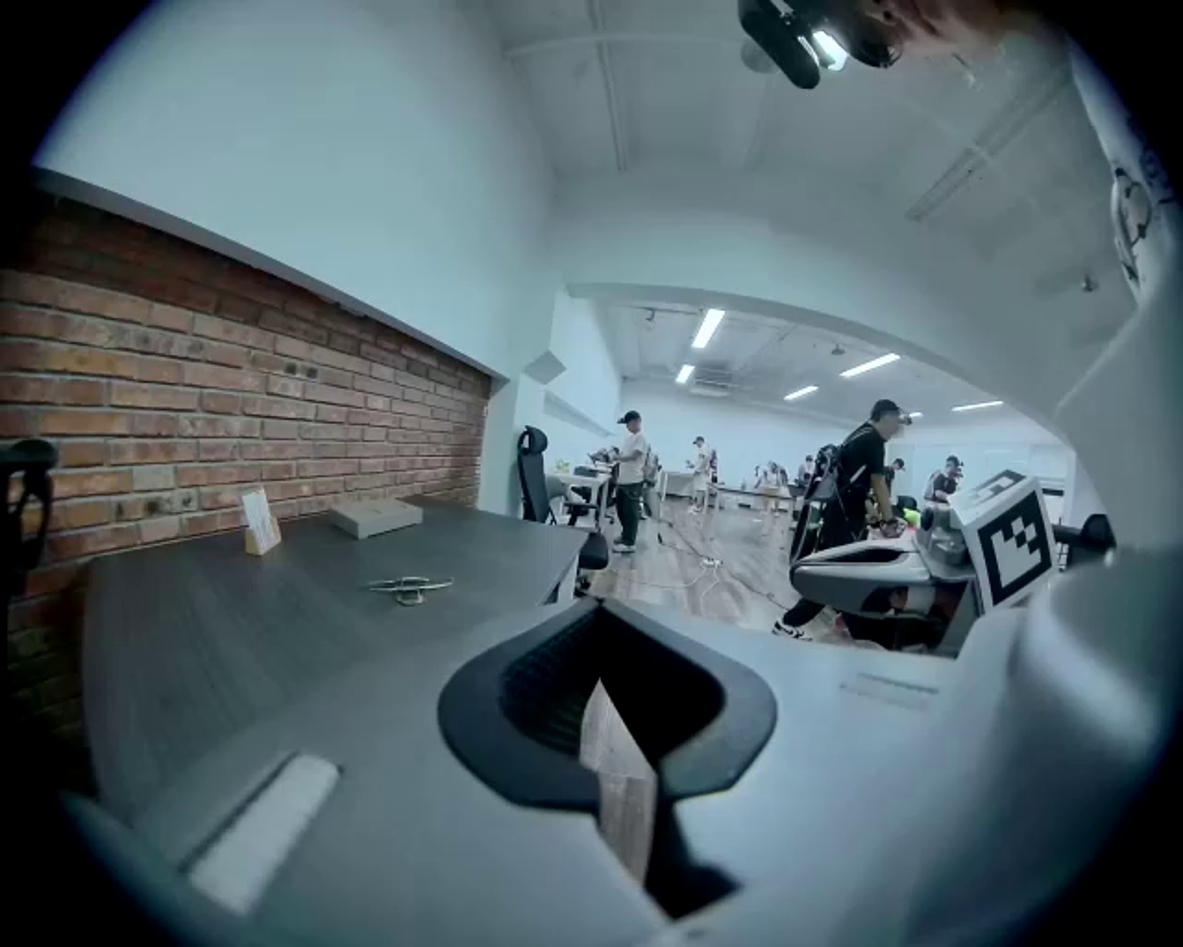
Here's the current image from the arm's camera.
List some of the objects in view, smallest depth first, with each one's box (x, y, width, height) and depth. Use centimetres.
- metal wire object: [364, 577, 91, 30]; 45.1 cm
- white cardboard box: [329, 499, 94, 39]; 62.0 cm
- black office chair: [518, 425, 92, 147]; 152.7 cm

